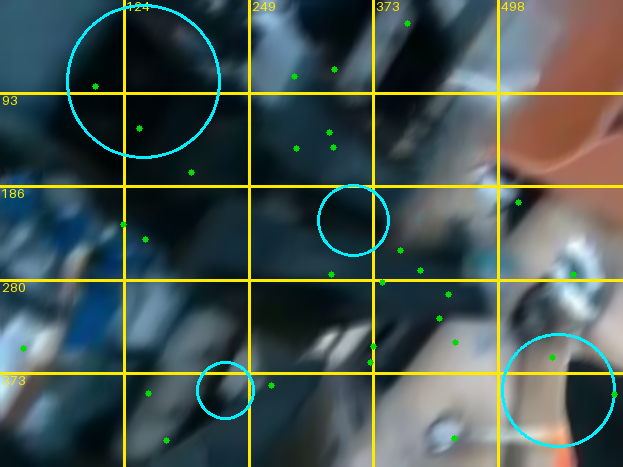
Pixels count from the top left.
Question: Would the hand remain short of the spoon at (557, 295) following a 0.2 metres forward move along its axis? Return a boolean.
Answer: true

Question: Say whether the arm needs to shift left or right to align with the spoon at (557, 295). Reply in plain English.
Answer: Right, judging by the image.

